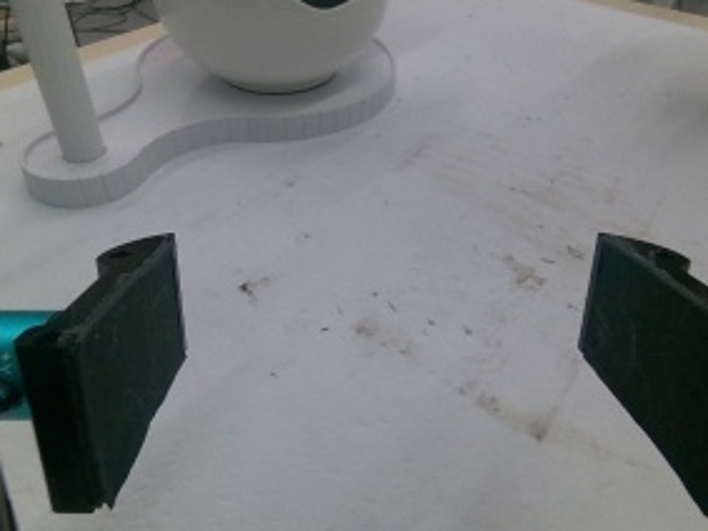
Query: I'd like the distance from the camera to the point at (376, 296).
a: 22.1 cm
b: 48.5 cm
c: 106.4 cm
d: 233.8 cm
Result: a: 22.1 cm
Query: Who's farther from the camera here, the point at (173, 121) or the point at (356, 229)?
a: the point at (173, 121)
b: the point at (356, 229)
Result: a: the point at (173, 121)
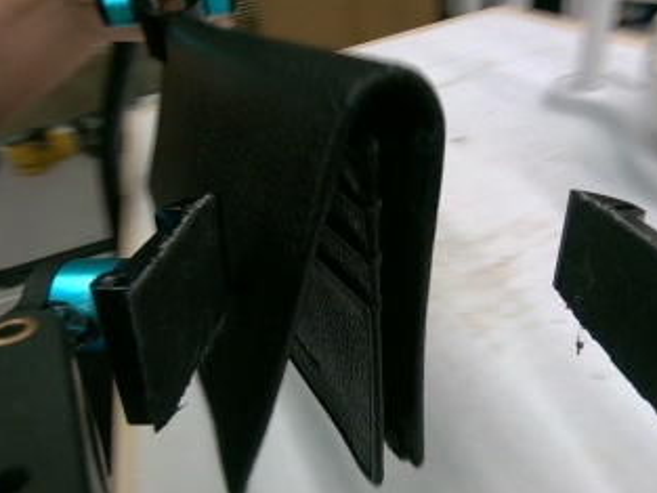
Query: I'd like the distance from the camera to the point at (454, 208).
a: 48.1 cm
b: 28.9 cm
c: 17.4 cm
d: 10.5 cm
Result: b: 28.9 cm
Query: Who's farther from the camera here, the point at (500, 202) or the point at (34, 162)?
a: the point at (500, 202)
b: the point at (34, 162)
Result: b: the point at (34, 162)
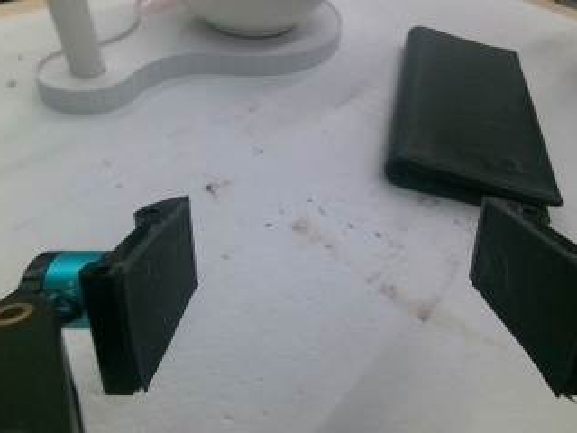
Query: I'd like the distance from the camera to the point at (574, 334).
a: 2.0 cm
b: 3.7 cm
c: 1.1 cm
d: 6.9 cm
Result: d: 6.9 cm
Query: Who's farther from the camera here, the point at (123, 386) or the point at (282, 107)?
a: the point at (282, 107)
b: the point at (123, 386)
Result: a: the point at (282, 107)
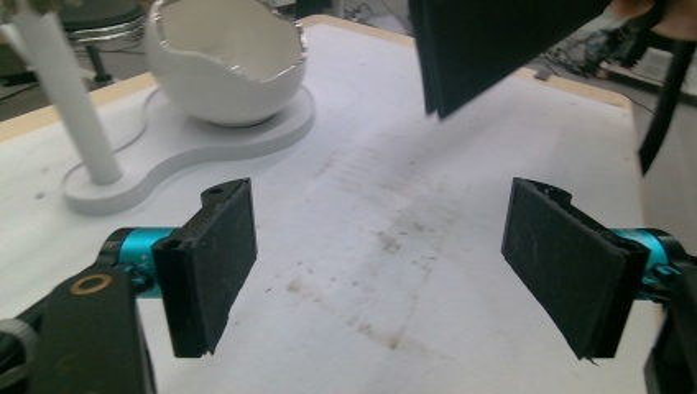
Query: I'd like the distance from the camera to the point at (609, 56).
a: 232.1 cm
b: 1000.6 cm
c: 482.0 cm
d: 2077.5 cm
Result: a: 232.1 cm
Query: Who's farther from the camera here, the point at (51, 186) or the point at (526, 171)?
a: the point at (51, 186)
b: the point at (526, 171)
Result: b: the point at (526, 171)
